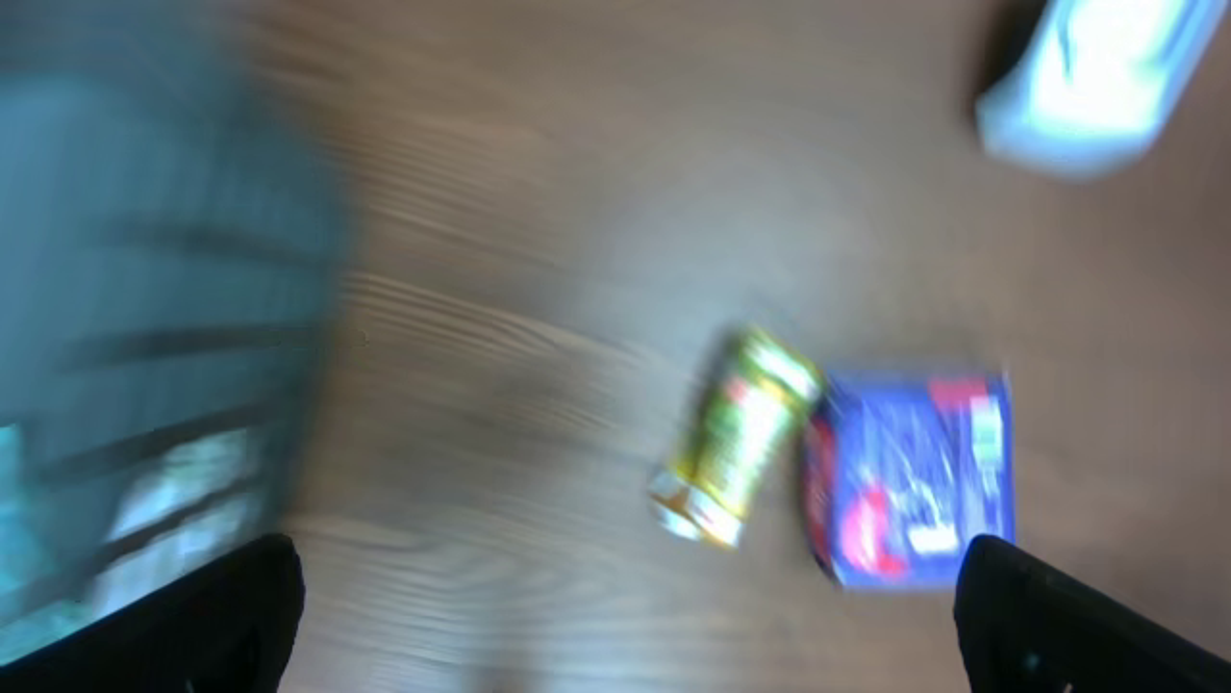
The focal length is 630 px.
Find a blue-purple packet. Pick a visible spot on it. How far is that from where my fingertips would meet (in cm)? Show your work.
Where the fingertips would meet: pixel (612, 570), depth ≈ 9.5 cm
Blue-purple packet: pixel (908, 441), depth ≈ 38.6 cm
Forward = object depth - fingertip depth = 38.6 - 9.5 = 29.1 cm
Right of the fingertips ≈ 18.1 cm
Down from the fingertips ≈ 2.4 cm
Straight-line distance = √(forward² + right² + down²) = √(29.1² + 18.1² + 2.4²) = 34.4 cm
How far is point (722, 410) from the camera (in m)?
0.399
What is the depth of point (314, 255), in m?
0.410
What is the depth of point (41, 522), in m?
0.373
